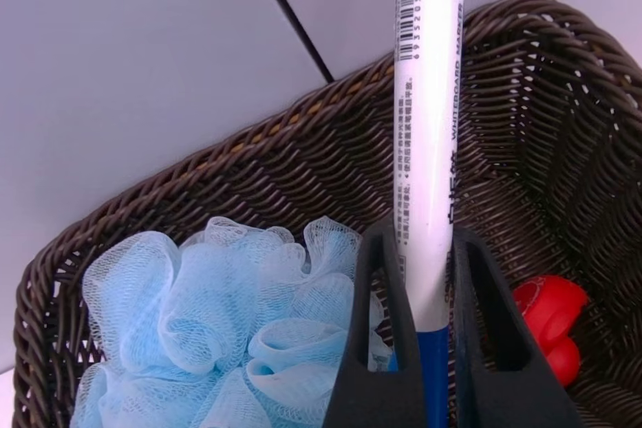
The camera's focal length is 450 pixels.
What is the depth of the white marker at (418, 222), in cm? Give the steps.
Actual size ≈ 1.4 cm
Endpoints: (394, 222), (452, 224)
Size in the image = √((452 - 394)² + (224 - 222)²) = 58 px
Depth = focal length × actual size / size in the image = 450 × 1.4 / 58 = 10.9 cm
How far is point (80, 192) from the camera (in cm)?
21.6
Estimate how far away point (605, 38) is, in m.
0.172
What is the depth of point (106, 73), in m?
0.168
